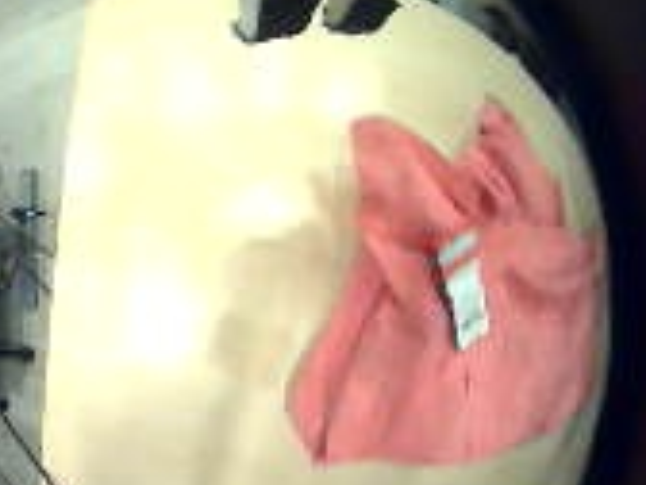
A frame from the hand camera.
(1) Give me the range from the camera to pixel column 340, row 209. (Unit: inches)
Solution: 10.4 inches
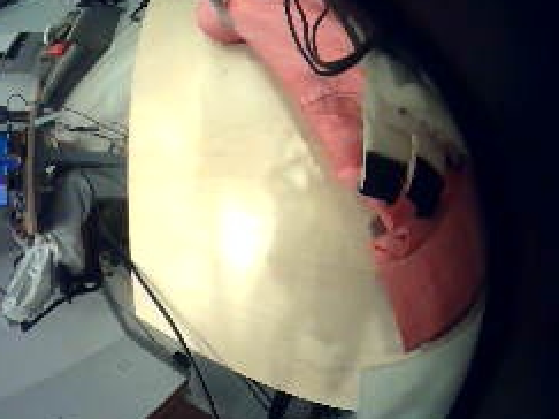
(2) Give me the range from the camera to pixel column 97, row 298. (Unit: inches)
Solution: 34.1 inches
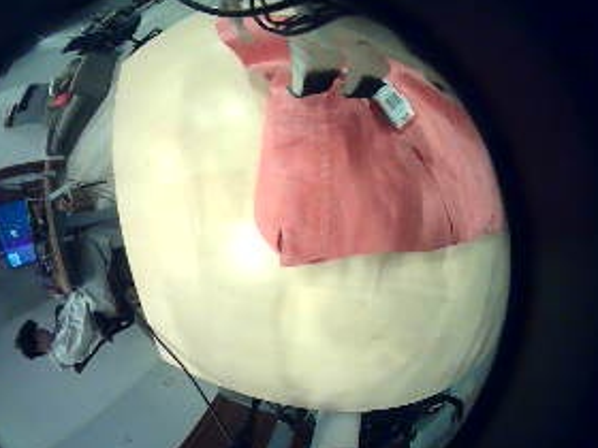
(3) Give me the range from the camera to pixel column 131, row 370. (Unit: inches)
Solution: 20.2 inches
